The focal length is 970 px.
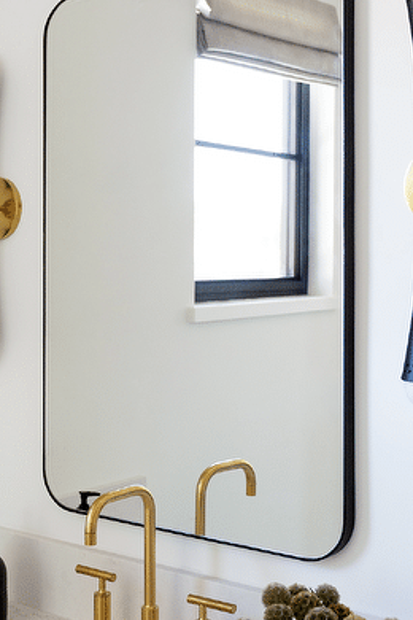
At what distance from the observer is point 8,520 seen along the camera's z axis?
5.82 ft

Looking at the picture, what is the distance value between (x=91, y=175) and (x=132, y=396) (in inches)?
14.7

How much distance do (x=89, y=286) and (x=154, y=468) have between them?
1.06 ft

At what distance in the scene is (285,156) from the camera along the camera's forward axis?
1.39 metres

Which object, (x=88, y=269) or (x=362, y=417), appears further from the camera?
(x=88, y=269)

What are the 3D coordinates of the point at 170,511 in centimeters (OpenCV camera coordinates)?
(-6, 31, 152)

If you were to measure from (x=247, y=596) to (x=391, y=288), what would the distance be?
496 millimetres

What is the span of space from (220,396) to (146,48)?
0.56m

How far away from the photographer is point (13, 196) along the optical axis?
174 cm

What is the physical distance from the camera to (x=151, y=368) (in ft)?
5.07

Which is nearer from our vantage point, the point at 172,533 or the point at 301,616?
the point at 301,616

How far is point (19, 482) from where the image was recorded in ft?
5.75

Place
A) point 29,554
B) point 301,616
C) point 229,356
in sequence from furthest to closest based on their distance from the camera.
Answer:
point 29,554, point 229,356, point 301,616

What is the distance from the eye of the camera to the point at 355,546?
135 cm

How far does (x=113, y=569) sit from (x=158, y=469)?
0.64 ft

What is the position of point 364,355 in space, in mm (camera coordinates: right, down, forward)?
(212, 61, 1333)

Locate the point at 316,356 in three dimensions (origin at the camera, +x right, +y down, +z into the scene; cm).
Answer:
(15, 6, 136)

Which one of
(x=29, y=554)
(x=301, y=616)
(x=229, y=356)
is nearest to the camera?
(x=301, y=616)

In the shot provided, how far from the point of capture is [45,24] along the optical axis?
167cm

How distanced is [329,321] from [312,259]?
0.09 metres

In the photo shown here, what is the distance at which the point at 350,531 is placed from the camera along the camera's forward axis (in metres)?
1.34

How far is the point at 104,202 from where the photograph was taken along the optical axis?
5.25 feet

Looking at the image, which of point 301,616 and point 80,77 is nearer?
point 301,616
